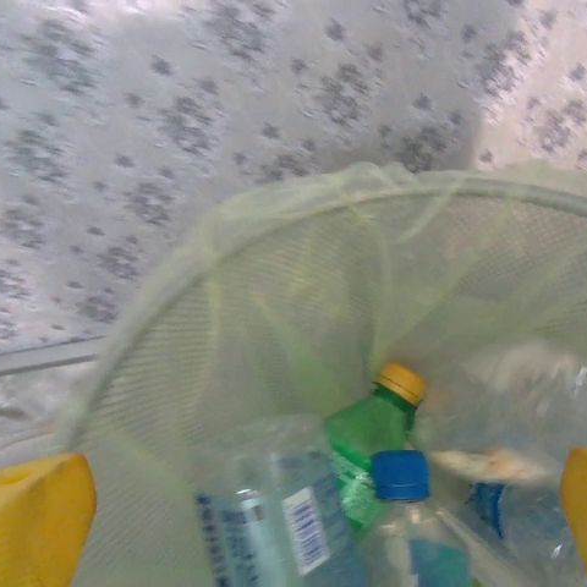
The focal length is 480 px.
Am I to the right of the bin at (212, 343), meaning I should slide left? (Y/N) Y.
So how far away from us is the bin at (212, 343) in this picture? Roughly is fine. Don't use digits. Eight inches.
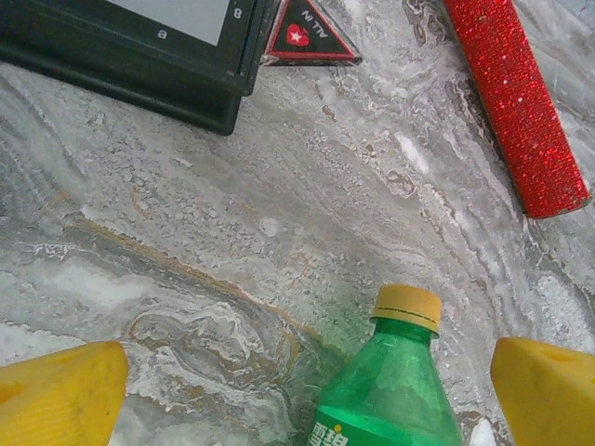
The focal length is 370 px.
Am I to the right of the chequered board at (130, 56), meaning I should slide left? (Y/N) Y.
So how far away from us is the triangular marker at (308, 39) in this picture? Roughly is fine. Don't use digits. Nine inches.
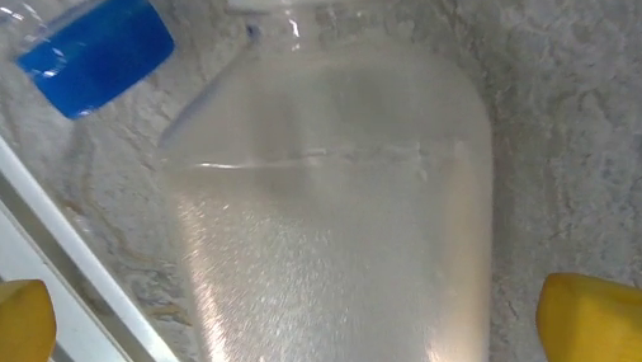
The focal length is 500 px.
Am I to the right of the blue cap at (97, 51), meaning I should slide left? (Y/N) Y.
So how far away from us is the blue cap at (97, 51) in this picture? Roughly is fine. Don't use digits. Four inches.
